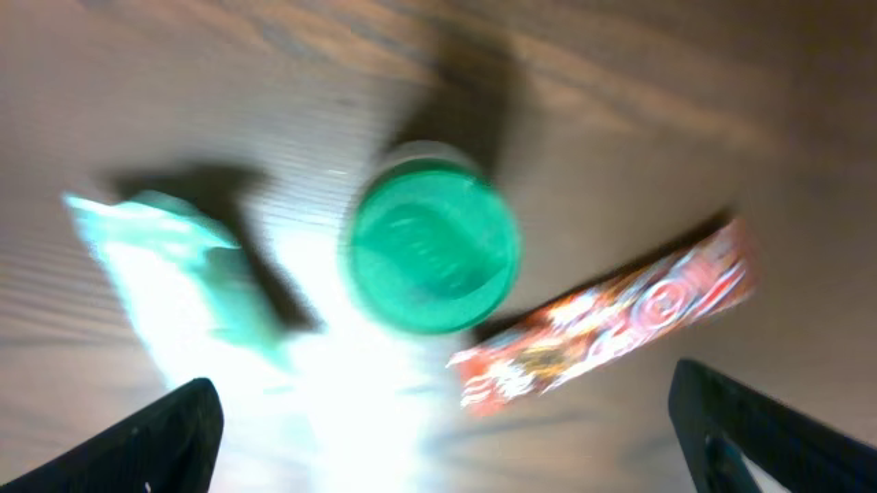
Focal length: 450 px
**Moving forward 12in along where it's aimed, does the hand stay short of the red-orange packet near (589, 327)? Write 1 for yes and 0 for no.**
0

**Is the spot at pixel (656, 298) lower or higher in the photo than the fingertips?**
higher

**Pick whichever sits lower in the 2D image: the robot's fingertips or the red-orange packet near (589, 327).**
the robot's fingertips

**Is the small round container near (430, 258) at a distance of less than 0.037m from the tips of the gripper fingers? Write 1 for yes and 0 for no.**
0

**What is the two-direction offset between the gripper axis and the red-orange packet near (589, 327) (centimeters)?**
9 right, 8 down

